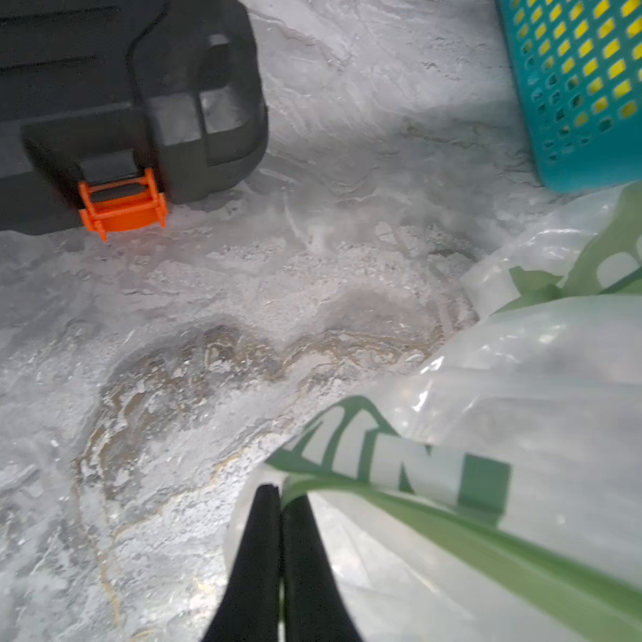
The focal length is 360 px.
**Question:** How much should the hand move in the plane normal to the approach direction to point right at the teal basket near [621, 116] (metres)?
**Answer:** Go 0.174 metres to the right and 0.085 metres up.

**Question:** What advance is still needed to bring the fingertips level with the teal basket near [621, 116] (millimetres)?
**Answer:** Estimated 143 millimetres.

